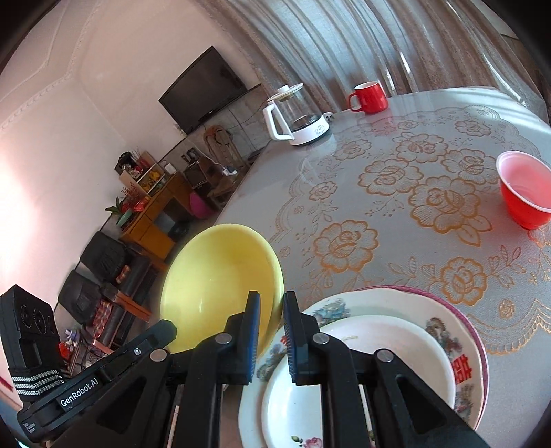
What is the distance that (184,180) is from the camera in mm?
2757

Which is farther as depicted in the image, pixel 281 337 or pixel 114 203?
pixel 114 203

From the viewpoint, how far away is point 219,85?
1.601m

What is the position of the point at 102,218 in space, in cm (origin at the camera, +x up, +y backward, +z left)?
(31.0, -222.4, 230.3)

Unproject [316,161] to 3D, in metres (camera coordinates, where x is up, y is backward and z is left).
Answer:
(0.185, -0.463, -0.108)

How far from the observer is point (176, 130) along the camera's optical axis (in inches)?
85.39

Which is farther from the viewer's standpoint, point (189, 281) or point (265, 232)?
point (265, 232)

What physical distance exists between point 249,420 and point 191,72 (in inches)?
94.95

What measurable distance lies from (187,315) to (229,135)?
7.387ft

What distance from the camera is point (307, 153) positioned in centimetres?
52.1

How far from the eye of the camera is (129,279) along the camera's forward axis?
206.0cm

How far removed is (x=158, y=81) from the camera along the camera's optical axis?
63.99 inches

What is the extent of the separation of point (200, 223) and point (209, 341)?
2.885 metres

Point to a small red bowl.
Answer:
(523,190)

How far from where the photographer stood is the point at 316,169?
43.7cm

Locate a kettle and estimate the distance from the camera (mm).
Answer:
(296, 117), 515 mm

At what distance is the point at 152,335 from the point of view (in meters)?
0.137

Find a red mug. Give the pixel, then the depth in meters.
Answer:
(368, 98), 0.456 meters

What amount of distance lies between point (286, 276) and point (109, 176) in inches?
128.21

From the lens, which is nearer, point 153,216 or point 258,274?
point 258,274
